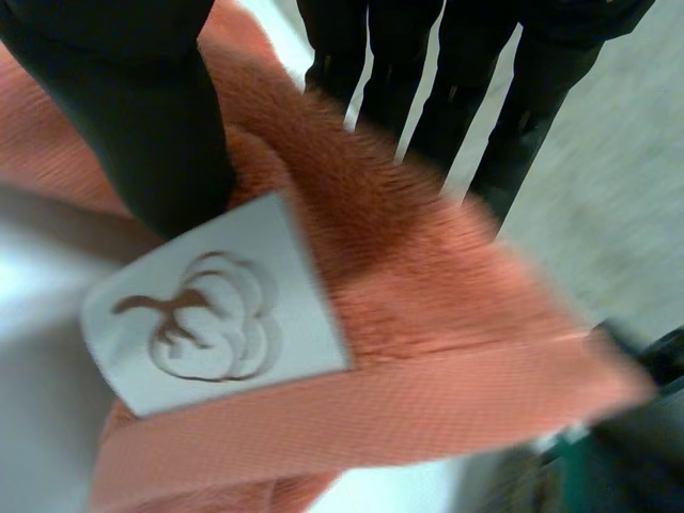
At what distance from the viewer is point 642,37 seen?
460 mm

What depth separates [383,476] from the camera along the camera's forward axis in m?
0.259

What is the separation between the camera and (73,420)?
0.515 feet

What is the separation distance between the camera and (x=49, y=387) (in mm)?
156

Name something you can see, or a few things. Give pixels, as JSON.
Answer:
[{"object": "white label", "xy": [208, 320]}, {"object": "towel", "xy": [406, 299]}]

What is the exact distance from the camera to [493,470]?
0.328 meters

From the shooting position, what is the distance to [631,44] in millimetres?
465

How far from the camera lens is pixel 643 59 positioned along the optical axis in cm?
46.5

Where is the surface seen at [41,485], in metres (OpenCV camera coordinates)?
(-0.101, 0.079, 0.142)

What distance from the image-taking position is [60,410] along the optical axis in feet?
0.510
